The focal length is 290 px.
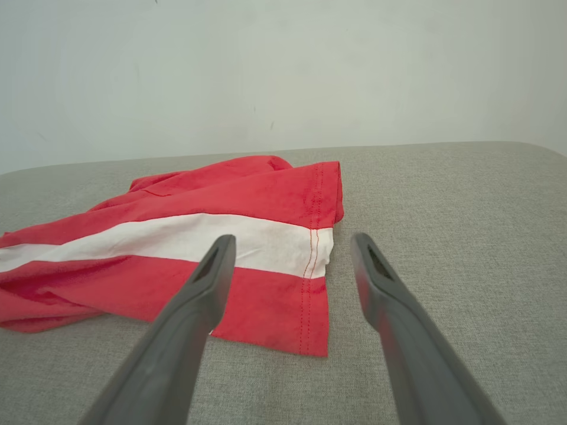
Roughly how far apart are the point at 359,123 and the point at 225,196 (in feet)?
1.54

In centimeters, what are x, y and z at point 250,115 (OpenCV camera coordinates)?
(-7.0, -20.9, 65.4)

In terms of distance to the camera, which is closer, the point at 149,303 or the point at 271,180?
the point at 149,303

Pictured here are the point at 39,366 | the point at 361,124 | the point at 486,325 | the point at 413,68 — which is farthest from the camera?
the point at 361,124

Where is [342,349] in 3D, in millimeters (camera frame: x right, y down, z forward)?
(39, 91, 184)

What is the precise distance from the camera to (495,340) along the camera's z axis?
17.3 centimetres

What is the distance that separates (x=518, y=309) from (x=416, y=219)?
11.4cm

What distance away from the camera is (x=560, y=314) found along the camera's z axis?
17.9cm

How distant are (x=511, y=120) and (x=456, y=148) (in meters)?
0.26

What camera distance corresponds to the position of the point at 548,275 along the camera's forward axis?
20.4 centimetres

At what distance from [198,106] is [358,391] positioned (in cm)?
64.5

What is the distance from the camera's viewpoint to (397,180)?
0.34 metres

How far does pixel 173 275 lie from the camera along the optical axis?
214 millimetres

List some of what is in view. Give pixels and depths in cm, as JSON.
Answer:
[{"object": "garment", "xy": [160, 248], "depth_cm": 22.6}]

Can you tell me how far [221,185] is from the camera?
25.5 cm

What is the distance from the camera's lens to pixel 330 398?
0.16 m

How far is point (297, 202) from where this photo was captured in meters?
0.23

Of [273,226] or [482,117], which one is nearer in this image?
[273,226]
